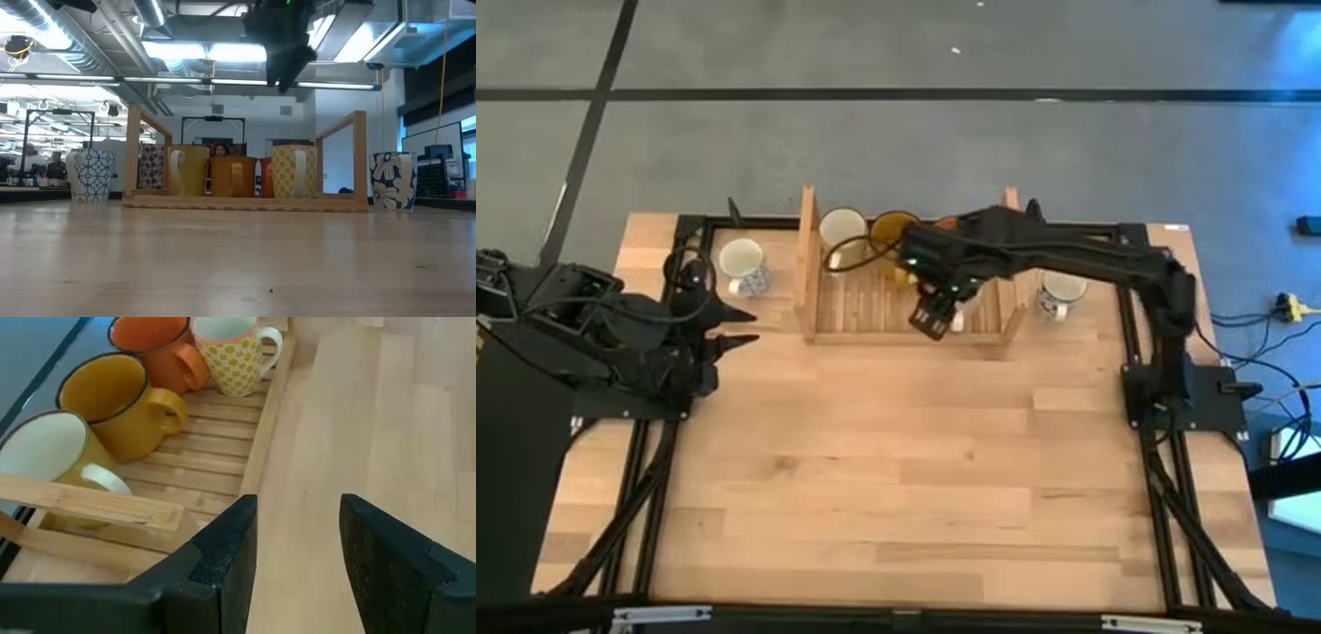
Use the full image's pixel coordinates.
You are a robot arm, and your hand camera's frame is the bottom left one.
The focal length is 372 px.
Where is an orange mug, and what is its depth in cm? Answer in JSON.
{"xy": [157, 331], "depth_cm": 53.0}
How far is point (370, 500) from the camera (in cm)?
42.1
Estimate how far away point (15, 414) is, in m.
1.896
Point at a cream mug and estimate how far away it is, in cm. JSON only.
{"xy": [44, 445], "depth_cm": 37.0}
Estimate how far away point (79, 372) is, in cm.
46.1
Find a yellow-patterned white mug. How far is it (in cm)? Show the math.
Position in the image: (236, 348)
Edges: (209, 370), (257, 319)
Span in the image = √((257 - 209)² + (370 - 319)²) = 70 px
True span ≈ 9.0 cm
Distance from the camera = focal length × true span / span in the image = 372 × 9.0 / 70 = 47.8 cm
